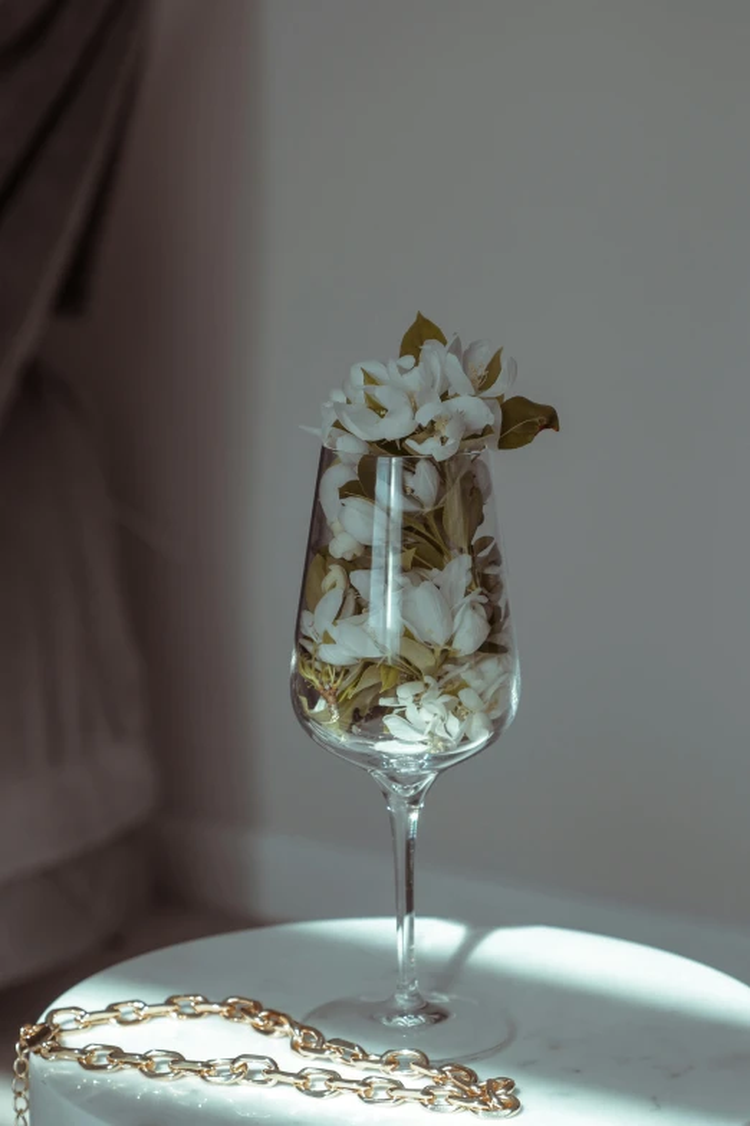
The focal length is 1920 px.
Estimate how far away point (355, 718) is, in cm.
70.8
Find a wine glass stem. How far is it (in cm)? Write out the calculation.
Location: (404, 882)
Opposite edges: (404, 787), (407, 1011)
Apparent size = √((407 - 404)² + (1011 - 787)²) = 224 px
Physical size ≈ 8.7 cm
Depth = focal length · physical size / apparent size = 1920 · 8.7 / 224 = 74.6 cm
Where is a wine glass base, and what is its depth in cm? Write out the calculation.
Location: (417, 1027)
Opposite edges: (305, 1018), (512, 1034)
Apparent size = √((512 - 305)² + (1034 - 1018)²) = 208 px
Physical size ≈ 7.9 cm
Depth = focal length · physical size / apparent size = 1920 · 7.9 / 208 = 72.9 cm
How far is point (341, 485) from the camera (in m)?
0.71
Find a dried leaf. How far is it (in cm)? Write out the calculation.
Location: (463, 511)
Opposite edges: (460, 548), (466, 472)
Apparent size = √((466 - 460)² + (548 - 472)²) = 76 px
Physical size ≈ 2.8 cm
Depth = focal length · physical size / apparent size = 1920 · 2.8 / 76 = 70.7 cm
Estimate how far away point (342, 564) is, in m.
0.70
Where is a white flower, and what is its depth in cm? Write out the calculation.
Location: (446, 609)
Opposite edges: (430, 573), (470, 653)
Apparent size = √((470 - 430)² + (653 - 573)²) = 89 px
Physical size ≈ 3.2 cm
Depth = focal length · physical size / apparent size = 1920 · 3.2 / 89 = 69.0 cm
